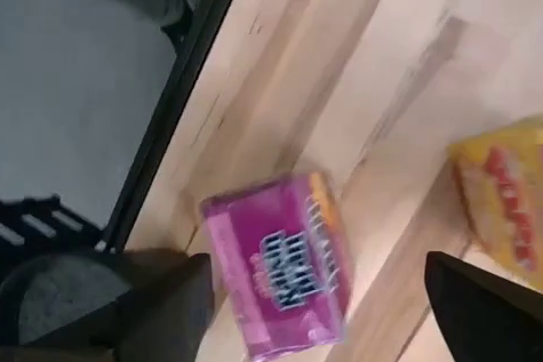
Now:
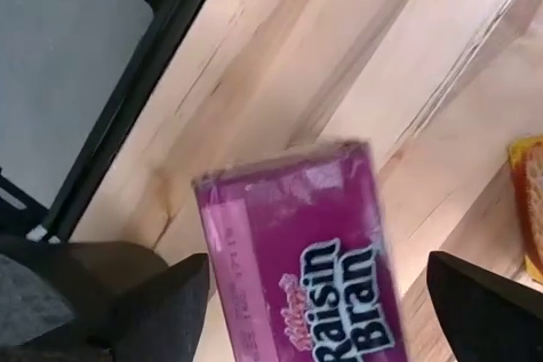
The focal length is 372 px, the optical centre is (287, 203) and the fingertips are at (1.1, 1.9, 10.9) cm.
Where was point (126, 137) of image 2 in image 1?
[157, 170]
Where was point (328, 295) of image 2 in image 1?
[280, 263]
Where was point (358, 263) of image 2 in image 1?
[295, 242]
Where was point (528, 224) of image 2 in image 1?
[467, 207]
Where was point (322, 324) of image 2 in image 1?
[278, 280]
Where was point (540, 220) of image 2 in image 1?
[472, 203]
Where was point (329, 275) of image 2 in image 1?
[279, 251]
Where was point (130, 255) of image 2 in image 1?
[166, 256]
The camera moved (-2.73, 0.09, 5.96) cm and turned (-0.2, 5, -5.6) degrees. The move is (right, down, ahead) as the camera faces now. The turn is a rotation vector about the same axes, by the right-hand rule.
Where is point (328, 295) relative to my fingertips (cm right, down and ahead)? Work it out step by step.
Match in image 1: (280, 263)
Lens distortion: small
With the camera's turn undone = (280, 263) rotated by (0.2, -5, 5.6) degrees = (242, 259)
Shift in x = 242 − 328 = -86 px
Pixels from centre = 242 − 287 = -45 px
Depth = (focal length × move right − pixels from centre × move ahead) / shift = (372 × (-2.73) − (-45) × 5.96) / (-86) = (-1015.56 − (-268.2)) / (-86) = -747.36 / (-86) = 8.7 cm
Right of the camera = (x − centre x) × depth / focal length = (328 − 287) × 8.7 / 372 = 1.0 cm
Down from the camera = (y − centre y) × depth / focal length = (295 − 203) × 8.7 / 372 = 2.2 cm
From the fingertips = (right, down, depth) − fingertips = (1.0, 2.2, 8.7) − (1.1, 1.9, 10.9) = (-0.1, 0.3, -2.2) cm
If I closed now, would that point be between the fingertips? yes
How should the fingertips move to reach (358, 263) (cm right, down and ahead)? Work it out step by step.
Match in image 1: (295, 242)
Lens distortion: small
With the camera's turn undone = (295, 242) rotated by (0.2, -5, 5.6) degrees = (259, 240)
Shift in x = 259 − 358 = -99 px
Pixels from centre = 259 − 287 = -28 px
Depth = (focal length × move right − pixels from centre × move ahead) / shift = (372 × (-2.73) − (-28) × 5.96) / (-99) = (-1015.56 − (-166.88)) / (-99) = -848.68 / (-99) = 8.6 cm
Right of the camera = (x − centre x) × depth / focal length = (358 − 287) × 8.6 / 372 = 1.6 cm
Down from the camera = (y − centre y) × depth / focal length = (263 − 203) × 8.6 / 372 = 1.4 cm
From the fingertips = (right, down, depth) − fingertips = (1.6, 1.4, 8.6) − (1.1, 1.9, 10.9) = (0.5, -0.5, -2.3) cm
If I closed now, would that point be between the fingertips? maybe
